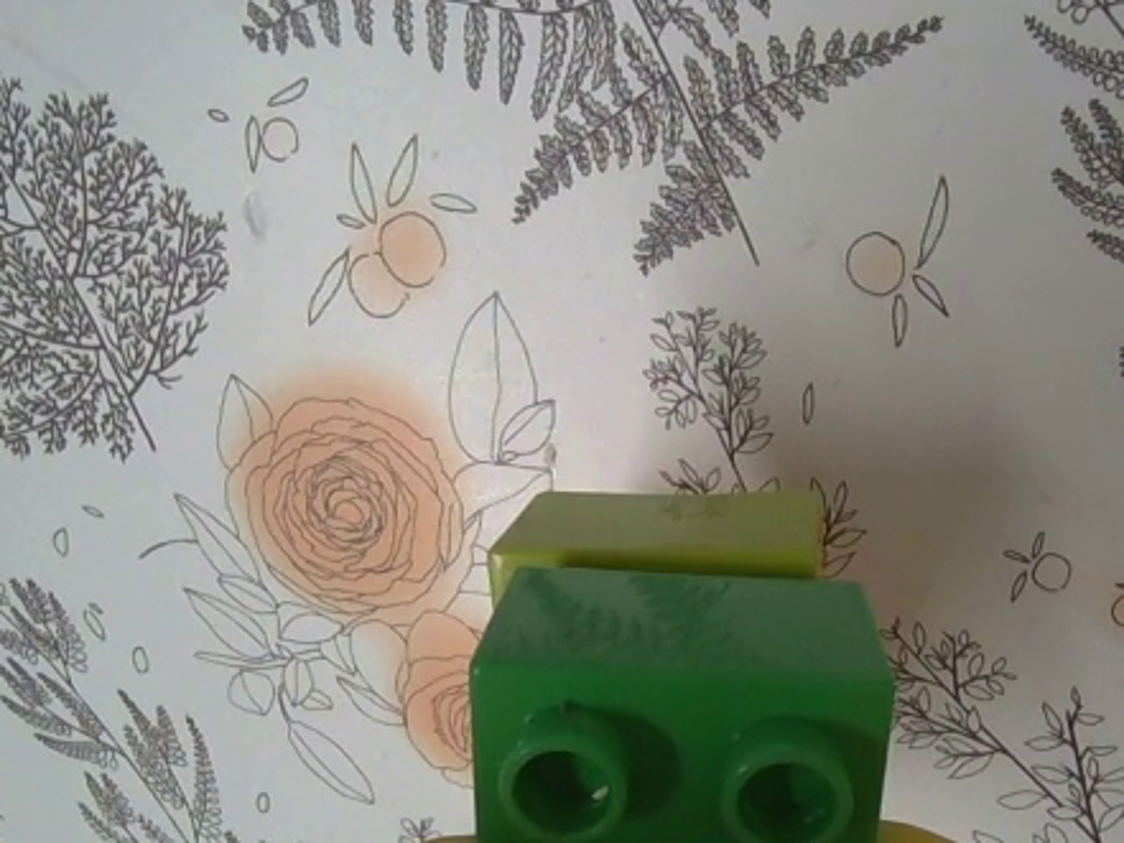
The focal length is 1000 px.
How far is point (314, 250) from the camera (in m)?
0.149
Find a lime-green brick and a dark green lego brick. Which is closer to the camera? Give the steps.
Lime-green brick: at (661, 531), depth ≈ 10.0 cm
Dark green lego brick: at (676, 665), depth ≈ 7.5 cm
Comparison: 7.5 < 10.0
Closer to the camera: dark green lego brick
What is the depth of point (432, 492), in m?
0.159
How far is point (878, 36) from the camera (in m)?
0.127
